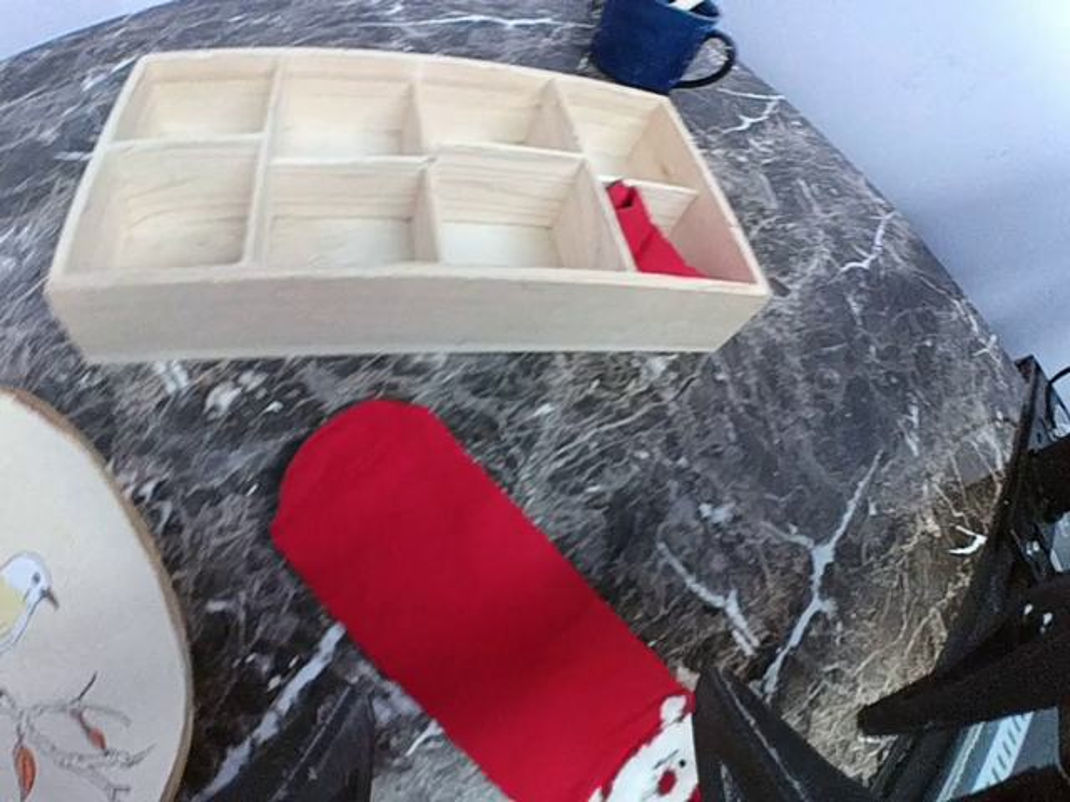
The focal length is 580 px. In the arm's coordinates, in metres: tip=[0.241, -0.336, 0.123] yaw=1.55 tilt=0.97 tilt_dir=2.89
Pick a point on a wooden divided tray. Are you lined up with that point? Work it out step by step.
Wooden divided tray: at (280, 201)
Spot straight below the gripper: (434, 700)
Error right in the image ≈ -0.089 m
Error up in the image ≈ 0.204 m
Image right, in the arm's axes = (cos(yaw), sin(yaw)) = (cos(1.55), sin(1.55)) = (0.021, 1.000)
Image up, in the arm's axes = (-sin(yaw), cos(yaw)) = (-1.000, 0.021)
Move = error right × image right + error up × image up = -0.089 × (0.021, 1.000) + 0.204 × (-1.000, 0.021) = (-0.206, -0.085) m
Goal = tip + move = (0.241, -0.336) + (-0.206, -0.085) = (0.035, -0.421) m
Distance to move = √((-0.206)² + (-0.085)²) = 0.223 m
Lined up (within 0.02 m)? 0.223 ≥ 0.02, so no
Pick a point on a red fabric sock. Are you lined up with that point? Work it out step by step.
Red fabric sock: at (452, 592)
Spot straight below the gripper: (434, 700)
Error right in the image ≈ 0.005 m
Error up in the image ≈ 0.039 m
Image right, in the arm's axes = (cos(yaw), sin(yaw)) = (cos(1.55), sin(1.55)) = (0.021, 1.000)
Image up, in the arm's axes = (-sin(yaw), cos(yaw)) = (-1.000, 0.021)
Move = error right × image right + error up × image up = 0.005 × (0.021, 1.000) + 0.039 × (-1.000, 0.021) = (-0.039, 0.006) m
Goal = tip + move = (0.241, -0.336) + (-0.039, 0.006) = (0.202, -0.330) m
Distance to move = √((-0.039)² + 0.006²) = 0.039 m
Lined up (within 0.02 m)? 0.039 ≥ 0.02, so no
